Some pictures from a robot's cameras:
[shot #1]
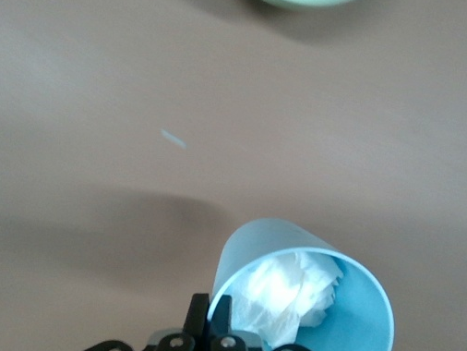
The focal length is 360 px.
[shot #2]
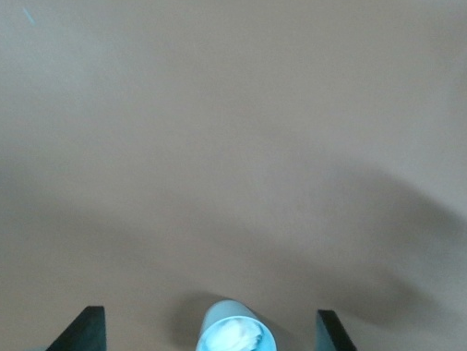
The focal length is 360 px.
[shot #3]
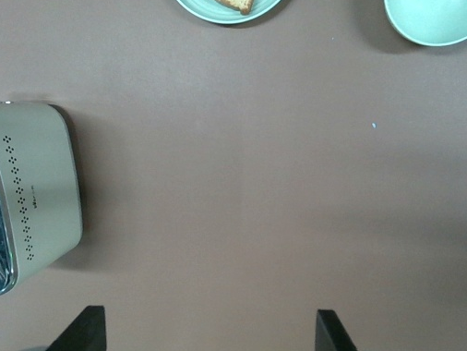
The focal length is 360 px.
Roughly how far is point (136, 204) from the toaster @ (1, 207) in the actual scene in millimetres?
204 mm.

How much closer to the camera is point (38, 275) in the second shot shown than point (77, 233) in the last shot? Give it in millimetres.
199 mm.

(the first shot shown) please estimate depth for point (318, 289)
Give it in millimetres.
181 mm.

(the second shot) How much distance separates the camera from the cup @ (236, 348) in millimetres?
378 mm.

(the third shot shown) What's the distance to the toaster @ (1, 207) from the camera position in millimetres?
431 mm.

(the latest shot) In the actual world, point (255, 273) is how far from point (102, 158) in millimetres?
316 mm.

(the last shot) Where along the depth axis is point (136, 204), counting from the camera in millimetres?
595 mm.

